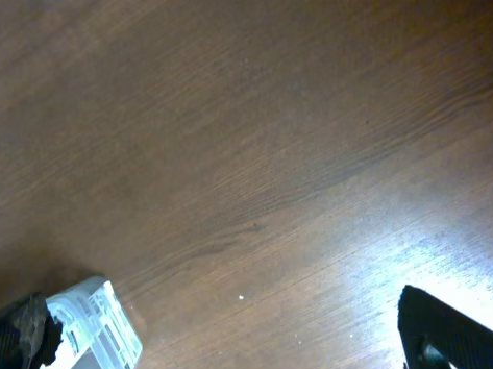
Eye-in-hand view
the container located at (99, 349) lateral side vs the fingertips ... left
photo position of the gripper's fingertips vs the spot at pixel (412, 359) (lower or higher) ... higher
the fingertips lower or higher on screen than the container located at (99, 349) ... higher
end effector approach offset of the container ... 6 in
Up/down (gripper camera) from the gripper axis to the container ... down
